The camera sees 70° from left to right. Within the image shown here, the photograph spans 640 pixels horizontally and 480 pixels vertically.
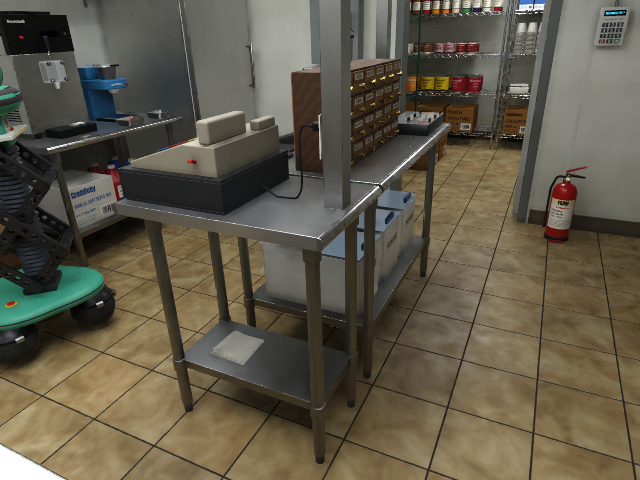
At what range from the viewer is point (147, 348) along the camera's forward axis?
2166mm

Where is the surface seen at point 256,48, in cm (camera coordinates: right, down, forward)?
(-52.3, -157.7, 379.4)

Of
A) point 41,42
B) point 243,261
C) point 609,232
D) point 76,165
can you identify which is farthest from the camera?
point 76,165

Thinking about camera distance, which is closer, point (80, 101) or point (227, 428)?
point (227, 428)

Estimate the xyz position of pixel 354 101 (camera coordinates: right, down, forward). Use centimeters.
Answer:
(12.0, -48.2, 160.3)

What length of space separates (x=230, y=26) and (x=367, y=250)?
2.622 metres

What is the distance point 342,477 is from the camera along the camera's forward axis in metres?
1.515

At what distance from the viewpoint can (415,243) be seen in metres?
2.546

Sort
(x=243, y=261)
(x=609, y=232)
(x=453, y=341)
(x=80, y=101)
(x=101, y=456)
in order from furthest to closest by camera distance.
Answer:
1. (x=609, y=232)
2. (x=80, y=101)
3. (x=453, y=341)
4. (x=243, y=261)
5. (x=101, y=456)

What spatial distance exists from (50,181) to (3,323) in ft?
2.082

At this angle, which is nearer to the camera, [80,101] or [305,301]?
[305,301]

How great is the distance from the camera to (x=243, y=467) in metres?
1.560

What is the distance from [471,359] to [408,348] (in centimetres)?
27.6

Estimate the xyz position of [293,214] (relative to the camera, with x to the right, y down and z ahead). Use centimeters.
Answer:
(-7.3, -7.0, 126.9)

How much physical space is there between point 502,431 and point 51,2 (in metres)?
3.650

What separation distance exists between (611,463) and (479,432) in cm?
41.8

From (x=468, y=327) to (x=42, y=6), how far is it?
332.4cm

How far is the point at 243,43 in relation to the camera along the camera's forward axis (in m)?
3.694

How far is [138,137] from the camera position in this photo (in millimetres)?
3717

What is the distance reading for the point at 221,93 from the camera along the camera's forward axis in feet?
11.633

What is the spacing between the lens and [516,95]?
5075 millimetres

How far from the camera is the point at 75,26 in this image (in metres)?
3.270

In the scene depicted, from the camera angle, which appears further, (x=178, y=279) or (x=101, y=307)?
(x=178, y=279)
